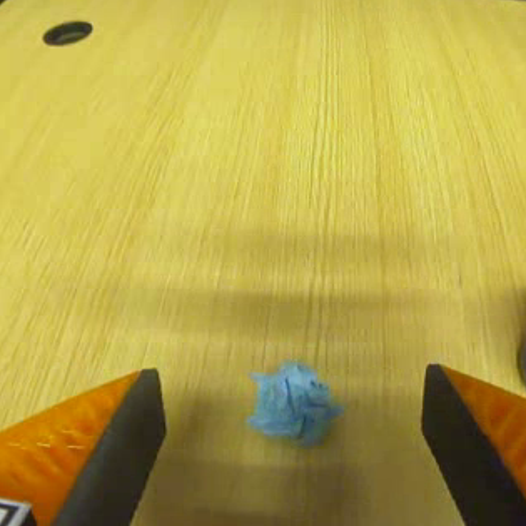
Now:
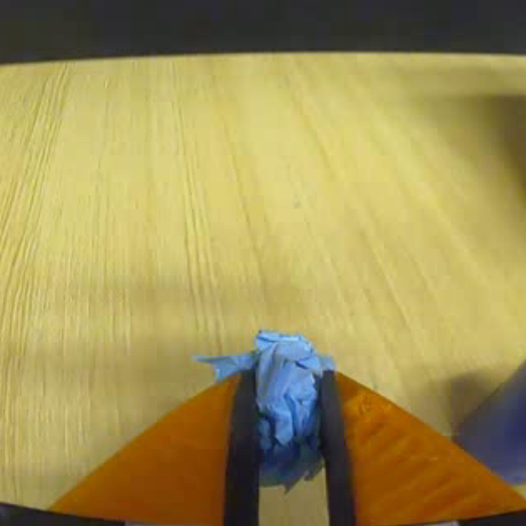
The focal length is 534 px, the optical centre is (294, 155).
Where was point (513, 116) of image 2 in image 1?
out of view
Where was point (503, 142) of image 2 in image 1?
out of view
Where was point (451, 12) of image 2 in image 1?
out of view
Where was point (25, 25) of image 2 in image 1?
out of view
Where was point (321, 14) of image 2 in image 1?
out of view
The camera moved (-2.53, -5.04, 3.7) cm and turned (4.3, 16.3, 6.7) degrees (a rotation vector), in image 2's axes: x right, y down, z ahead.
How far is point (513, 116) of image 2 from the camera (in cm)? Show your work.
Match in image 1: out of view, so can't triangulate
Depth ≈ 54.1 cm
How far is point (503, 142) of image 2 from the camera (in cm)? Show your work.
Match in image 1: out of view, so can't triangulate
Depth ≈ 49.1 cm
